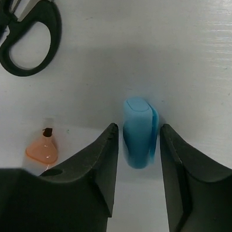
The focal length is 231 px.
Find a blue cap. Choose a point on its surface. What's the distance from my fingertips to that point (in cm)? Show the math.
Where the fingertips would meet: pixel (139, 129), depth ≈ 14.9 cm
Blue cap: pixel (139, 141), depth ≈ 13.4 cm
Ahead = object depth - fingertip depth = 13.4 - 14.9 = -1.5 cm
Right of the fingertips ≈ 0.0 cm
Down from the fingertips ≈ 0.5 cm
Total distance = √(ahead² + right² + down²) = √((-1.5)² + 0.0² + 0.5²) = 1.6 cm
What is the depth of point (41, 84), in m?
0.146
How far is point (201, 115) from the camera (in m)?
0.141
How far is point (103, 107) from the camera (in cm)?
14.7
